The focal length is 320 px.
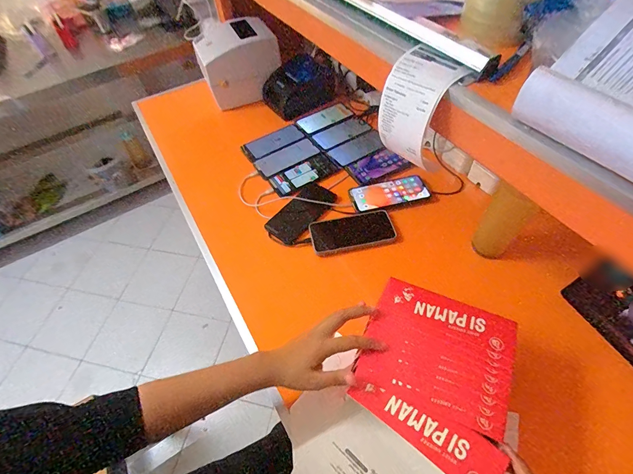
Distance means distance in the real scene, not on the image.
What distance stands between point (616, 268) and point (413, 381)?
1.158 ft

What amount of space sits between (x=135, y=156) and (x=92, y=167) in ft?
0.724

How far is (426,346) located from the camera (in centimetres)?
42.6

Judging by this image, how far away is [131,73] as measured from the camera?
141.5cm

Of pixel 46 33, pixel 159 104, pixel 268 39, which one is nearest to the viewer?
pixel 268 39

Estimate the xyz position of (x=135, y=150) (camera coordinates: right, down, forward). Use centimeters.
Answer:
(-103.3, -49.6, 184.9)

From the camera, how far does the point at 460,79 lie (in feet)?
1.228

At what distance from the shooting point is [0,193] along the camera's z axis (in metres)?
1.568

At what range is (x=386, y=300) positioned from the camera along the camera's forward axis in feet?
1.528

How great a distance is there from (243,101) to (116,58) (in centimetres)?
102.8

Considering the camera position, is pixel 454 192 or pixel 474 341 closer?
pixel 474 341

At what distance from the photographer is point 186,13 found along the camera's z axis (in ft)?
4.584

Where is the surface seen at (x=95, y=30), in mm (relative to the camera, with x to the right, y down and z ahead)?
(-1011, -950, 1475)

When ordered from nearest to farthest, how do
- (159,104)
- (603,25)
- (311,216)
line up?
(603,25), (311,216), (159,104)

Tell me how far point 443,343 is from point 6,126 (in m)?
1.866

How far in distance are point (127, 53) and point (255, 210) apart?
137.5cm

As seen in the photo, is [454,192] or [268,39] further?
[268,39]

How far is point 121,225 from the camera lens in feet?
5.956

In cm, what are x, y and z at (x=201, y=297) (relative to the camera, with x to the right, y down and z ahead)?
(-54.6, 28.6, 153.9)

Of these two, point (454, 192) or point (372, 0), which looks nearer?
point (372, 0)

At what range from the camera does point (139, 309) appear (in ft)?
5.057

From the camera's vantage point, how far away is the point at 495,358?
1.350 ft

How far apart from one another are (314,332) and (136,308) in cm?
142.2
